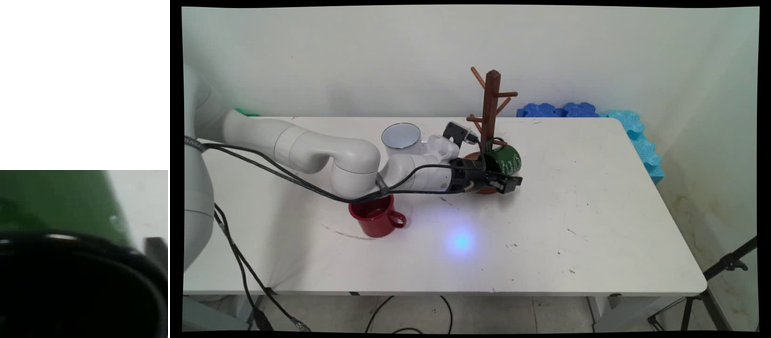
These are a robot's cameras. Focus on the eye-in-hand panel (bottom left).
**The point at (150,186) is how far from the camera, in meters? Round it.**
0.37 meters.

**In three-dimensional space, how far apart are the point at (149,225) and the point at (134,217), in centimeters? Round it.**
1 centimeter.

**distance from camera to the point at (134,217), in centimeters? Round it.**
34 centimeters.

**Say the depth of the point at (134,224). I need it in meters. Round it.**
0.34 meters.

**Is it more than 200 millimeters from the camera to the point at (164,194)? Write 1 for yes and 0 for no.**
1

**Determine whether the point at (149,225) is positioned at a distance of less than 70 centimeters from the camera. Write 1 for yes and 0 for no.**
1

